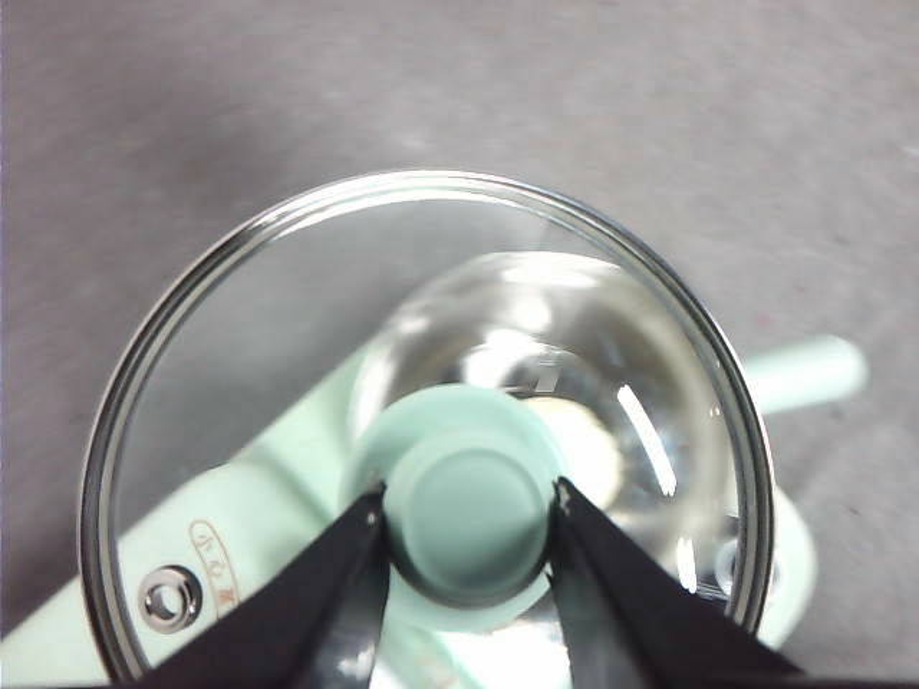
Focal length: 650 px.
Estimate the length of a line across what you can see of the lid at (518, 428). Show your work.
Real size ≈ 15.2 cm
Edges: (95, 428), (760, 428)
Apparent size = 760 - 95 = 665 px
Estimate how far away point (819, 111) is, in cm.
49.2
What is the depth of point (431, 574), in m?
0.104
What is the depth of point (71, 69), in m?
0.416
